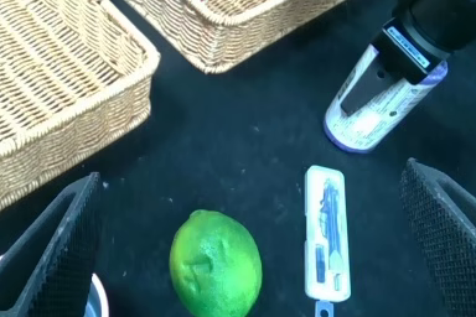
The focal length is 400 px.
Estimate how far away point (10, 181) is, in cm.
29.2
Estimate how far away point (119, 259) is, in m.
0.311
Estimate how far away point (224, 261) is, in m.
0.265
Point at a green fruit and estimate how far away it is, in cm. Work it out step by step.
Pixel: (216, 259)
Endpoints: (170, 269), (260, 269)
Size in pixels = 260 - 170 = 90 px
Real size ≈ 6.3 cm
Distance from the camera = focal length × real size / size in pixels = 400 × 6.3 / 90 = 28.0 cm
